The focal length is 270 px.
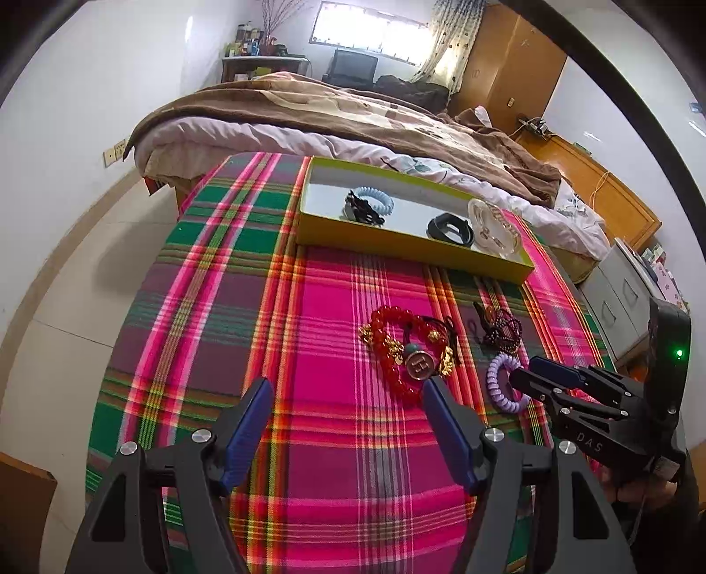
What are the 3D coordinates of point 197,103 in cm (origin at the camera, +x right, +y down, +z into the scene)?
(-42.6, -57.7, 50.5)

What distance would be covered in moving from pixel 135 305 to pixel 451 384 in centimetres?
24.9

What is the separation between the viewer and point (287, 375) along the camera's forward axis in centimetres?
16.4

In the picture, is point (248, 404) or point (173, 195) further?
point (173, 195)

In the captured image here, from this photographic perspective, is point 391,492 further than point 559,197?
No

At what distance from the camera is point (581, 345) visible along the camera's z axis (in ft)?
0.865

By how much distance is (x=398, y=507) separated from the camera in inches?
4.91

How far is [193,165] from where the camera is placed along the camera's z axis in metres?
0.552

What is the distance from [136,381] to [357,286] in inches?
7.30

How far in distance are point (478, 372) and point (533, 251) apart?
0.319 metres

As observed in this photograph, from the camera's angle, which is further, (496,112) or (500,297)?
(496,112)

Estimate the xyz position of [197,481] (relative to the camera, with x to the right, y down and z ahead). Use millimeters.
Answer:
(-41, 46, 53)

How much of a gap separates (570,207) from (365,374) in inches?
54.48

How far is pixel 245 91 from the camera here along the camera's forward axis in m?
0.611

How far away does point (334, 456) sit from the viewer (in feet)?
0.456

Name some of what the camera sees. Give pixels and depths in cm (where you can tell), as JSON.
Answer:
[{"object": "purple coil hair tie", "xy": [503, 384]}, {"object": "brown blanket", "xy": [353, 119], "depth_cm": 79.4}, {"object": "yellow-green tray", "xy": [411, 250], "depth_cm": 25.0}]

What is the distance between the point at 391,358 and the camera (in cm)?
17.9

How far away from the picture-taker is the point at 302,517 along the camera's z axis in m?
0.112
